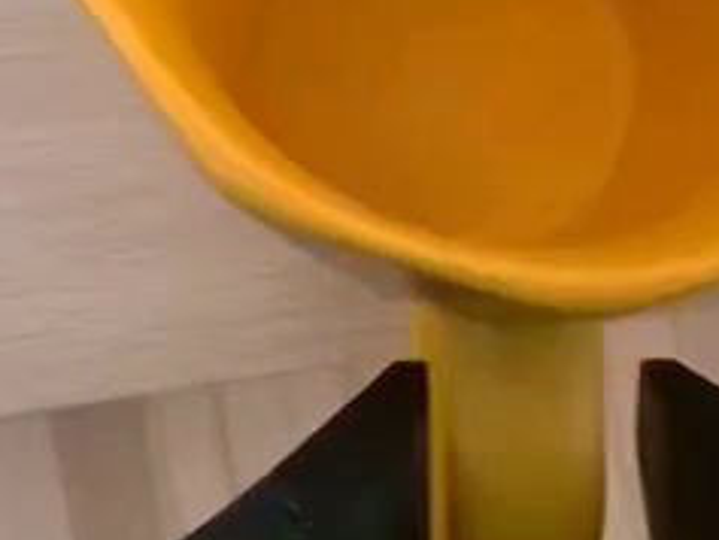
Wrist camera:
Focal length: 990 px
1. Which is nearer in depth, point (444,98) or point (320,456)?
point (320,456)
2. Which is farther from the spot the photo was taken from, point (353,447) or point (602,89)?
point (602,89)
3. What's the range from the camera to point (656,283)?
64 mm
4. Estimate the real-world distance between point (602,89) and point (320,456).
69 mm
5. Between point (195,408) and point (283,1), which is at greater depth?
point (195,408)
